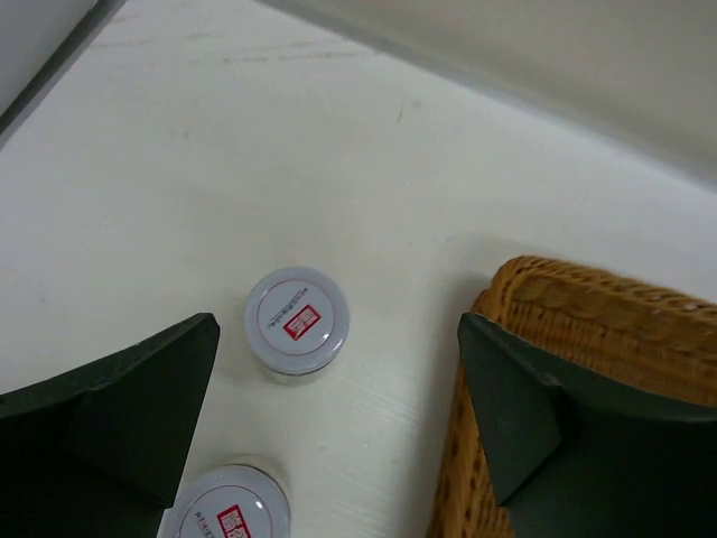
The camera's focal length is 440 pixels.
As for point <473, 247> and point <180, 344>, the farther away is point <473, 247>.
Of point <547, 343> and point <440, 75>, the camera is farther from point <440, 75>.
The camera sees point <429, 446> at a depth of three hundred twenty-six millimetres.
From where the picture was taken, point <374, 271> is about three hundred sixty-five millimetres away.
